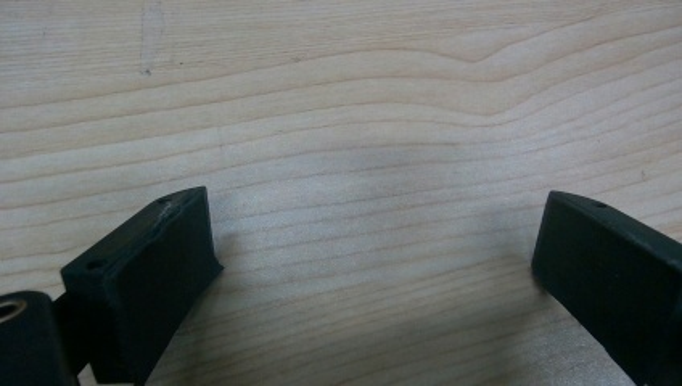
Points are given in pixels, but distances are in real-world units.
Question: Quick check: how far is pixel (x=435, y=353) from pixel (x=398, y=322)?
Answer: Approximately 12 millimetres.

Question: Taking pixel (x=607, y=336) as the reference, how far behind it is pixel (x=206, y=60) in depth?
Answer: Approximately 67 millimetres.

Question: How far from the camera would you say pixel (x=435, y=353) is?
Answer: Approximately 88 millimetres.

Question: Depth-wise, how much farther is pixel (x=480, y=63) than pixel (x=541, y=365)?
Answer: Approximately 43 millimetres.

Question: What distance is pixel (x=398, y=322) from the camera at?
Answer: Approximately 92 millimetres.

